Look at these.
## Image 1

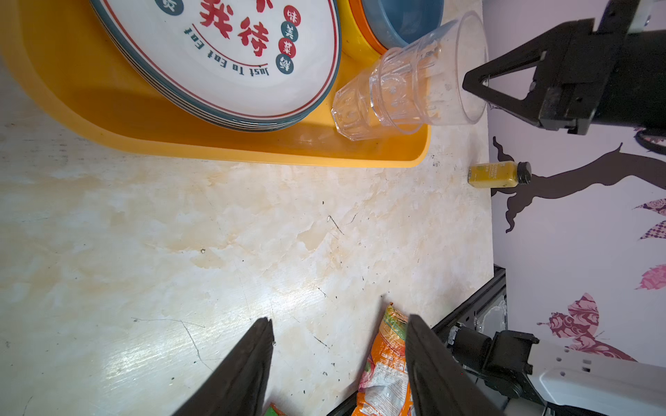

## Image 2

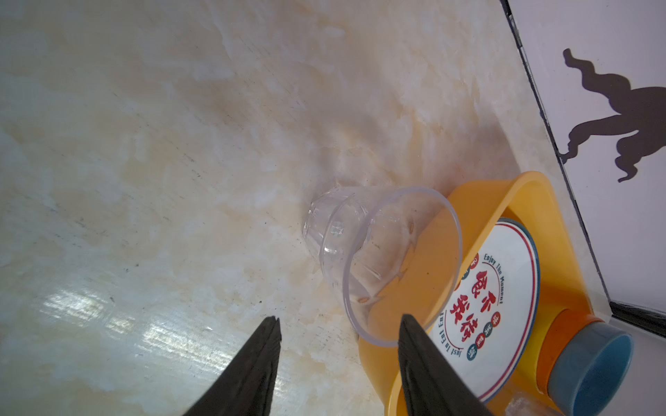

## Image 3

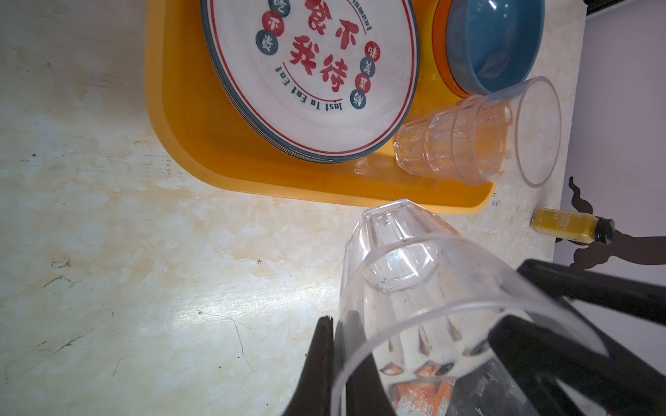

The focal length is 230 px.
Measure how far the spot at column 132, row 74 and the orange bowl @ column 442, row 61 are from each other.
27.1 centimeters
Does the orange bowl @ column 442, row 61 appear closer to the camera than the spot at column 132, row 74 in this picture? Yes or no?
No
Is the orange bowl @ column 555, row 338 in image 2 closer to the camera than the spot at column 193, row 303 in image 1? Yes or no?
No
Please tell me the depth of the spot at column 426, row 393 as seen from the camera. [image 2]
6.9 centimeters
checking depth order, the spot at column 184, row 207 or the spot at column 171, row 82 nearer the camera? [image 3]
The spot at column 171, row 82
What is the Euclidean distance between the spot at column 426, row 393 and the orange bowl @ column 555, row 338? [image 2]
32.7 centimeters
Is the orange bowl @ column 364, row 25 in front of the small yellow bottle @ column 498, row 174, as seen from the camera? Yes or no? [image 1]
Yes
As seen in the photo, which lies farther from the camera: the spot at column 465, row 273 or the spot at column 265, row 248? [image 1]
The spot at column 465, row 273
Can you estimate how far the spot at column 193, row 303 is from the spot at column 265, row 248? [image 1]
7.7 centimeters
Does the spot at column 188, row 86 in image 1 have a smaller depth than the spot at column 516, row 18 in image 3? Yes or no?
Yes
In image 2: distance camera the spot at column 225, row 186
16.0 centimeters
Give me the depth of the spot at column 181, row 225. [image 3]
20.5 centimeters
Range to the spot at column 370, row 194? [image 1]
34.6 centimeters
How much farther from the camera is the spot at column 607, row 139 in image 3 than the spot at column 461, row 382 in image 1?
46.0 centimeters
